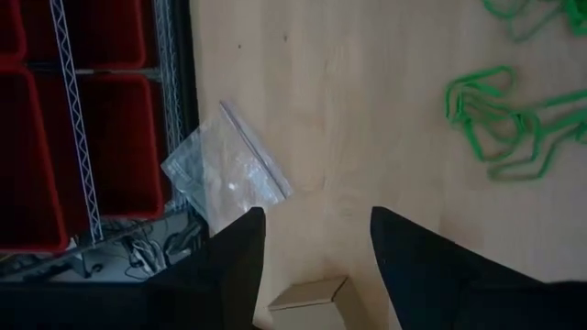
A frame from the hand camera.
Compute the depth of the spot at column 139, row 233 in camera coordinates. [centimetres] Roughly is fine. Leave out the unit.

200

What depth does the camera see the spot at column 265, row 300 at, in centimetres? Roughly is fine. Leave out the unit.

46

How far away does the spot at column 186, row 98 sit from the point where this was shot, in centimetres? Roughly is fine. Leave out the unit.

44

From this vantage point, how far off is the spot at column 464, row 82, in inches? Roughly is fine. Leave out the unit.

10

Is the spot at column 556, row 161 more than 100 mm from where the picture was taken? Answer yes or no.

yes

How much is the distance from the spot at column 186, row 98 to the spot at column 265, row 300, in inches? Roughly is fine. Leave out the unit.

13

